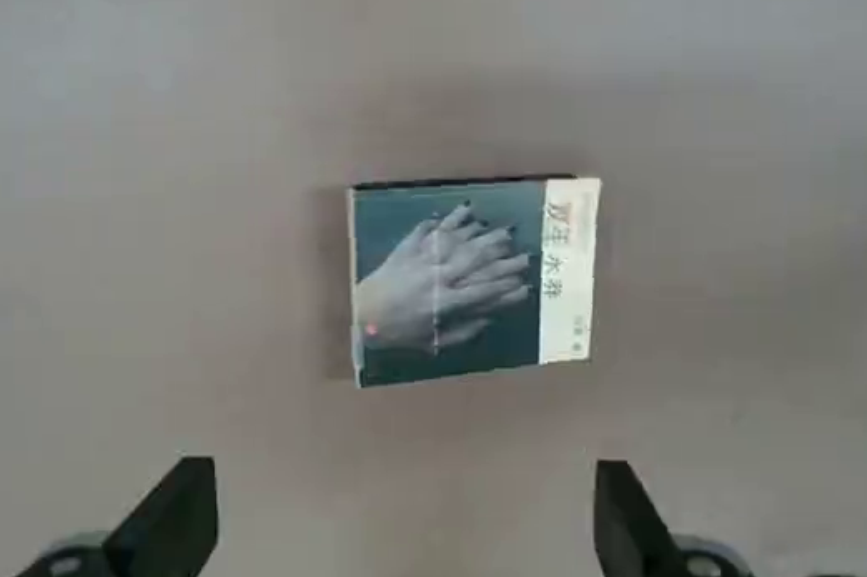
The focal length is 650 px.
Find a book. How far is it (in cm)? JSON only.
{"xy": [471, 268], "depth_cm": 52.6}
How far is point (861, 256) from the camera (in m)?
0.64
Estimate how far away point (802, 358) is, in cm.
65.5
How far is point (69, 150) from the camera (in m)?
0.46
